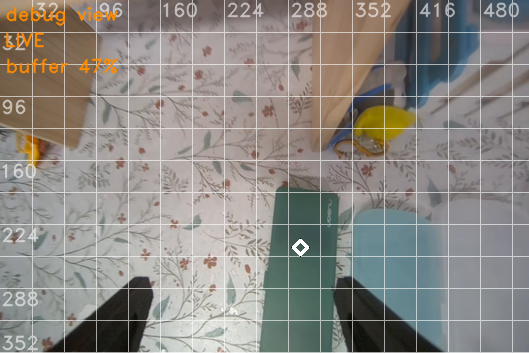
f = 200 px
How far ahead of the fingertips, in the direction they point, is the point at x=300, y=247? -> 9.4 cm
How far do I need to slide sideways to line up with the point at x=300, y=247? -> Right 5.9 cm
